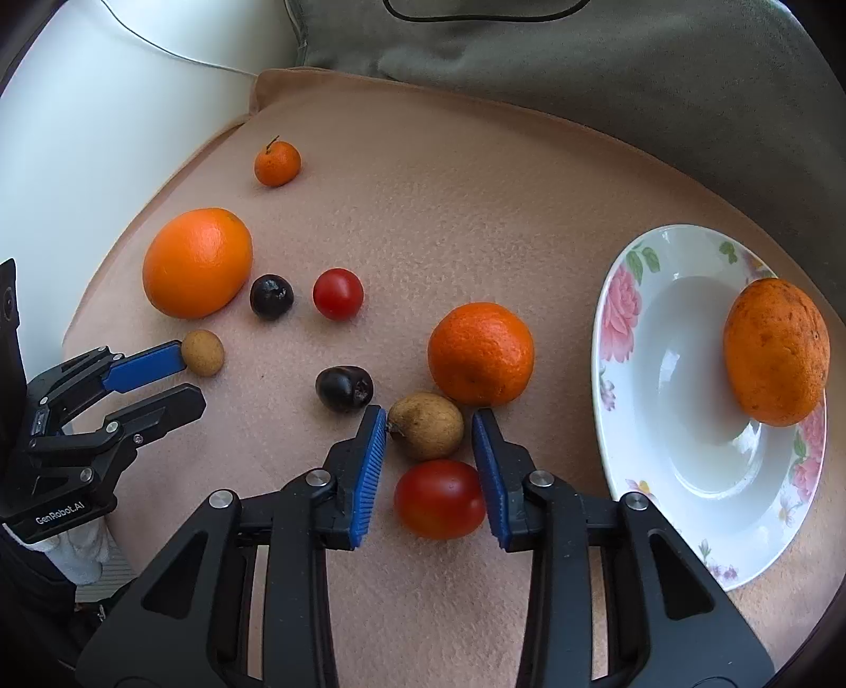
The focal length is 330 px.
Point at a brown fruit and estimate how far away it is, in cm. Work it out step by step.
Location: (426, 425)
Edge pixels: (404, 398), (452, 453)
Size in the image = sqrt((452 - 404)^2 + (453 - 398)^2) = 73 px
Physical size: about 2.7 cm
Depth = focal length * physical size / size in the image = 330 * 2.7 / 73 = 12.2 cm
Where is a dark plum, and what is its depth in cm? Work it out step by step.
Location: (344, 389)
Edge pixels: (315, 389), (373, 389)
Size in the image = 373 - 315 = 58 px
Physical size: about 2.4 cm
Depth = focal length * physical size / size in the image = 330 * 2.4 / 58 = 13.7 cm
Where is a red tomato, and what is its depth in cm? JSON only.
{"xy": [440, 499], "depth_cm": 9.7}
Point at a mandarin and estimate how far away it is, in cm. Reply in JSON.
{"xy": [480, 353], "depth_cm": 10.9}
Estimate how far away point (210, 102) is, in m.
0.238
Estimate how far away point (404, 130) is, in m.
0.219
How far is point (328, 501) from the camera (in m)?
0.072
